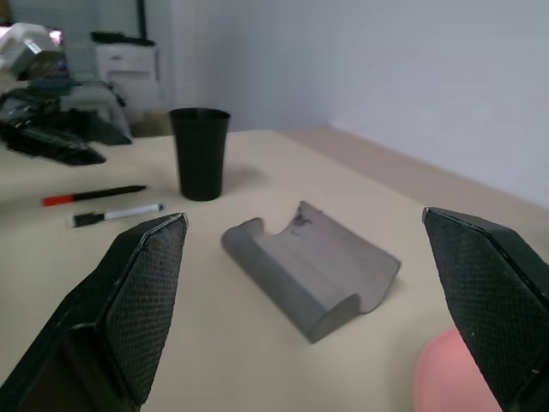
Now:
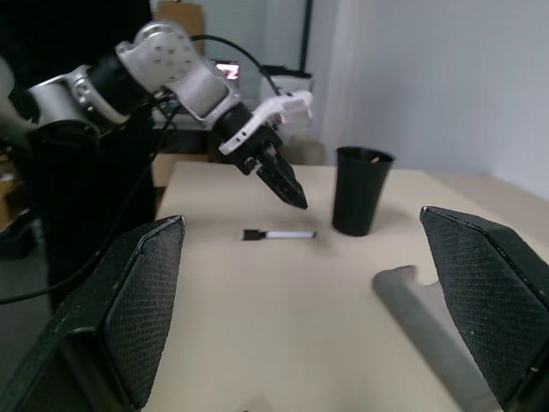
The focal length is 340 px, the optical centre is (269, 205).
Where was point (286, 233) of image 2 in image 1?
[127, 210]
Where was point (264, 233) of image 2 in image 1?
[102, 215]
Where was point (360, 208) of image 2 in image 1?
[204, 170]
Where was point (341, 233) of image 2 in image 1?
[192, 200]
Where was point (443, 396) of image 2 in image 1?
[292, 331]
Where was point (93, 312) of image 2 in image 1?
on the gripper
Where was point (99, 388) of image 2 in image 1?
on the gripper
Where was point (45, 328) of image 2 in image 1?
on the gripper
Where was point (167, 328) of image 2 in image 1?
on the gripper
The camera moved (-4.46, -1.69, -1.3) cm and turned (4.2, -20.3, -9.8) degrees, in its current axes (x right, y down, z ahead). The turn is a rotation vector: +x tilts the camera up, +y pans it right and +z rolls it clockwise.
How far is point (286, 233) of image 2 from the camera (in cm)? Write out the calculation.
Match in image 1: (127, 210)
Lens distortion: small
Without the rotation = (127, 210) rotated by (-4.2, 20.3, 9.8) degrees = (253, 221)
Shift in x = 253 − 286 = -33 px
Pixels from centre = 253 − 269 = -16 px
Depth = (focal length × move right − pixels from centre × move ahead) / shift = (340 × (-4.46) − (-16) × (-1.3)) / (-33) = (-1516.4 − 20.8) / (-33) = -1537.2 / (-33) = 46.6 cm
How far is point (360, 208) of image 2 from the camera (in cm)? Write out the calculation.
Match in image 1: (204, 170)
Lens distortion: small
Without the rotation = (204, 170) rotated by (-4.2, 20.3, 9.8) degrees = (330, 195)
Shift in x = 330 − 360 = -30 px
Pixels from centre = 330 − 269 = 61 px
Depth = (focal length × move right − pixels from centre × move ahead) / shift = (340 × (-4.46) − 61 × (-1.3)) / (-30) = (-1516.4 − (-79.3)) / (-30) = -1437.1 / (-30) = 47.9 cm
